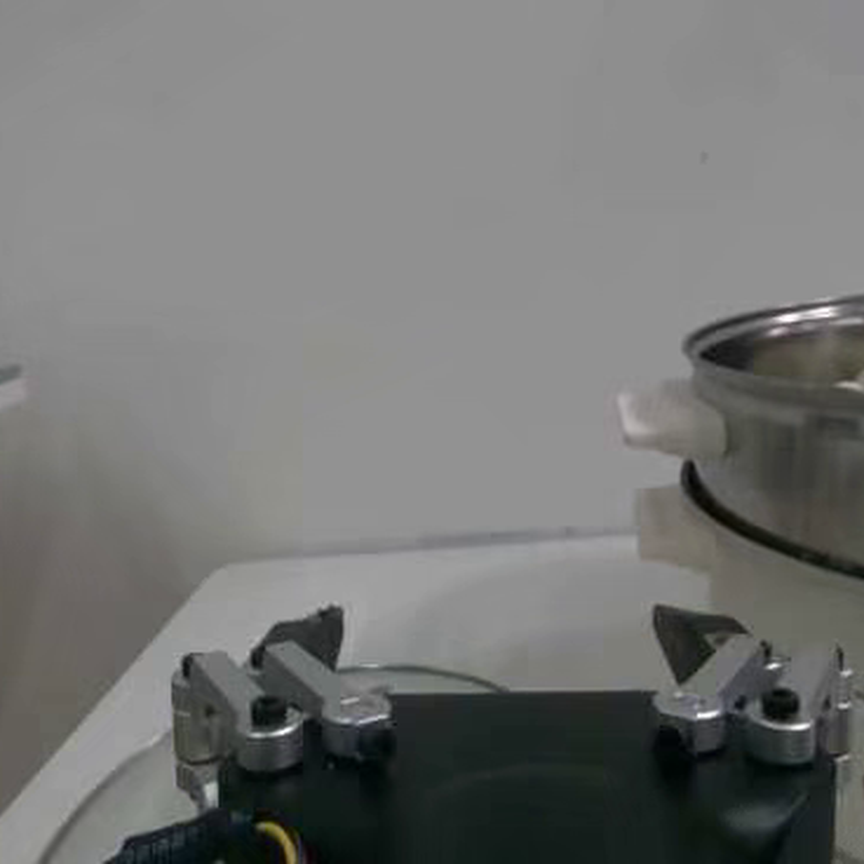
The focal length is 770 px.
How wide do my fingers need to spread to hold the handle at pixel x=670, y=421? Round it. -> About 2 in.
